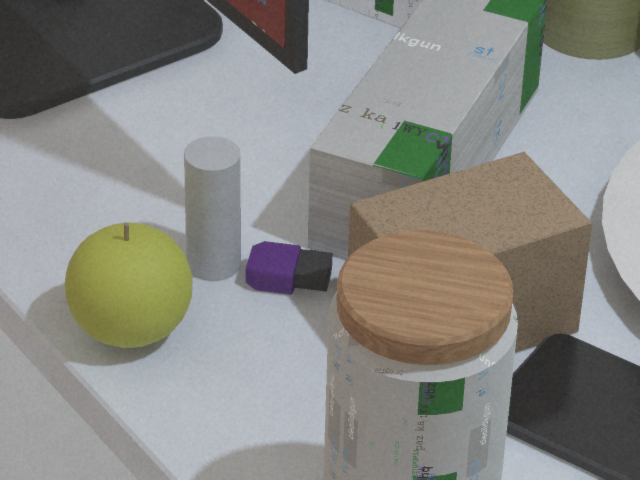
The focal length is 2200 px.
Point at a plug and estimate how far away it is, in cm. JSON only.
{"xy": [287, 268], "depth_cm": 116.5}
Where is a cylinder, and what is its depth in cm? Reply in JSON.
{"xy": [213, 207], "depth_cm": 114.7}
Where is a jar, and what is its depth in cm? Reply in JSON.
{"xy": [419, 361], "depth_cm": 93.0}
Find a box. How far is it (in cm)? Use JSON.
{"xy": [426, 107], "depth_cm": 118.7}
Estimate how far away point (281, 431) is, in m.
1.091
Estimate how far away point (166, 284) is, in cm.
110.4
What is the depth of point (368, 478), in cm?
97.9
